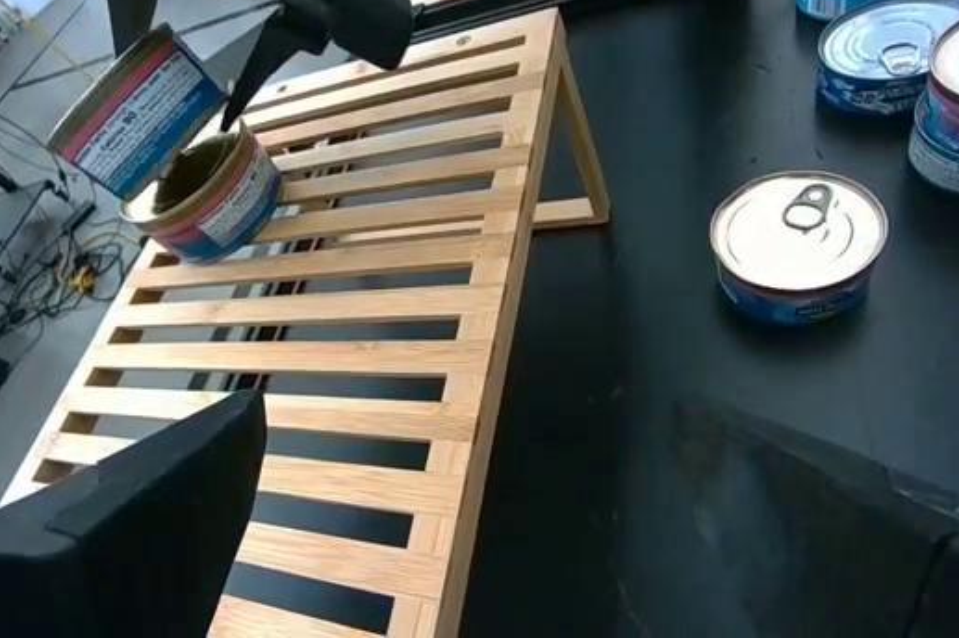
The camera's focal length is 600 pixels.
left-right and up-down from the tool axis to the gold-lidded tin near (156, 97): left 13cm; up 5cm
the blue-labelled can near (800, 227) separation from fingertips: 32cm
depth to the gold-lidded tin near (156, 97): 29cm
